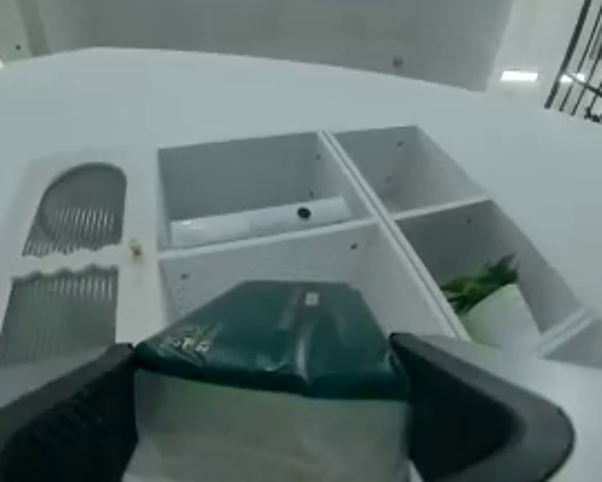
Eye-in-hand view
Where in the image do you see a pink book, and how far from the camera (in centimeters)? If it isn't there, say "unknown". unknown
Nearer to camera: the spot at pixel (192, 121), or the pack seen at (274, 434)? Answer in a sentence. If it isn't there, say "unknown". From the camera's viewpoint, the closer of the spot at pixel (192, 121) and the pack seen at (274, 434) is the pack seen at (274, 434).
